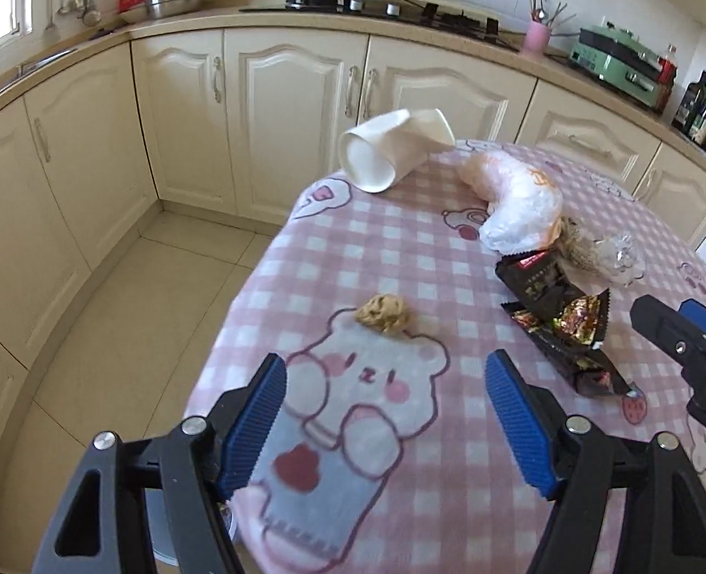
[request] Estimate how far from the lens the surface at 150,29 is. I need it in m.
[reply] approx. 0.671 m
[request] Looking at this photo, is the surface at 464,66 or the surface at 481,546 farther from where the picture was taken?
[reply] the surface at 464,66
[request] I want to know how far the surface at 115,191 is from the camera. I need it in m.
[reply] approx. 0.964 m
